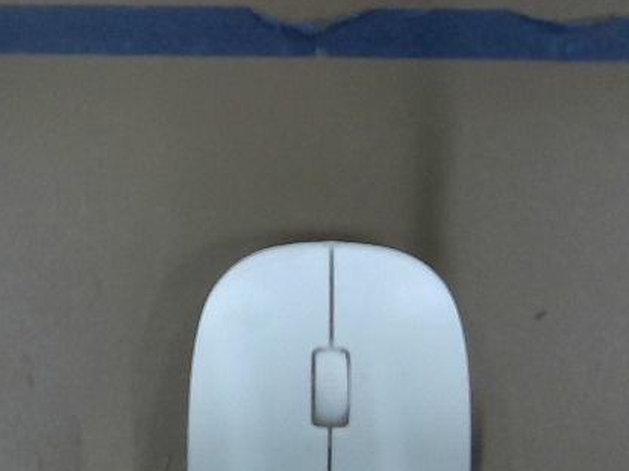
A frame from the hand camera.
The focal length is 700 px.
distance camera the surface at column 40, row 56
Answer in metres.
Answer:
About 0.149 m
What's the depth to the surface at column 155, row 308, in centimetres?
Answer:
About 15.6 cm
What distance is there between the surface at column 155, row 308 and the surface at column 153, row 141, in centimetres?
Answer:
About 3.7 cm
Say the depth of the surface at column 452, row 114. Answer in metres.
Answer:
About 0.151 m
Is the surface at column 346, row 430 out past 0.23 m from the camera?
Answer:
No
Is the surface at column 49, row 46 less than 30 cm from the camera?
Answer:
Yes
